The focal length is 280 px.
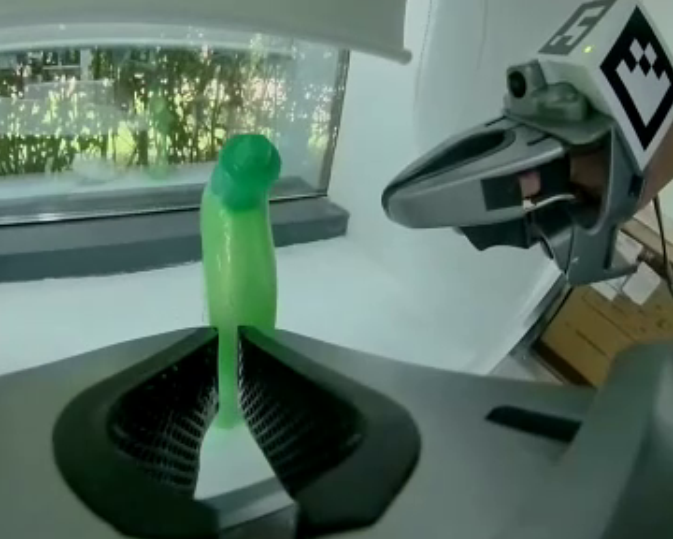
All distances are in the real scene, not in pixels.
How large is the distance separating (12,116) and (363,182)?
2.022ft

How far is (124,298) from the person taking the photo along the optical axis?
0.960 ft

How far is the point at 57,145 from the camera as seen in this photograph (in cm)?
27.5

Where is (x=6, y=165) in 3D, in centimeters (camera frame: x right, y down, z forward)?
(-52.5, -13.8, 23.1)

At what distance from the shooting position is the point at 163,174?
0.42m

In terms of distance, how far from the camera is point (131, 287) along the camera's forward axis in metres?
0.31

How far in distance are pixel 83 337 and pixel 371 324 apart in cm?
35.1

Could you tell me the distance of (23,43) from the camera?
151 mm

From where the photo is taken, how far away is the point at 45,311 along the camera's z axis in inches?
8.90

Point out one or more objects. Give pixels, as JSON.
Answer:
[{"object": "cleaner bottle", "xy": [243, 261]}]

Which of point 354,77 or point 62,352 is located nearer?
point 62,352

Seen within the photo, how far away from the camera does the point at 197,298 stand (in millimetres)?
339

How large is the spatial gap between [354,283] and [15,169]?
0.60m

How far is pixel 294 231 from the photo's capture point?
0.47m

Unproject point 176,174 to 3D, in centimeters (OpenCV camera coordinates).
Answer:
(-28.8, -16.7, 43.9)

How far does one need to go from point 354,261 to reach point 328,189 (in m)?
0.16

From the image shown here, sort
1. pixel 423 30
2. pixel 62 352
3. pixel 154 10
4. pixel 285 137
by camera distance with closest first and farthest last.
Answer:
pixel 154 10
pixel 62 352
pixel 423 30
pixel 285 137
